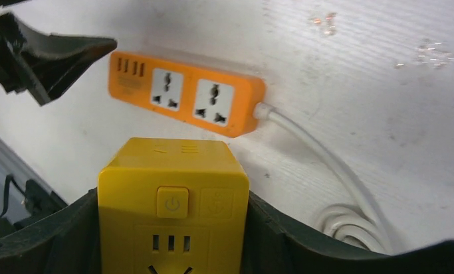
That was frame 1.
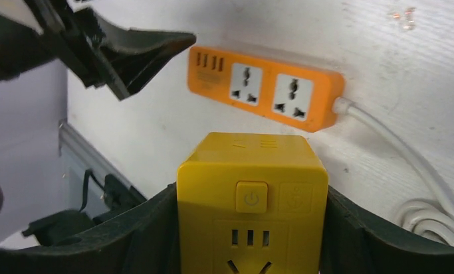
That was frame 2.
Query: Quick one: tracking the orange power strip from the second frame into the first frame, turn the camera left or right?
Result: left
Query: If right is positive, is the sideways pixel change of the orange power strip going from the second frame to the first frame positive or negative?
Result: negative
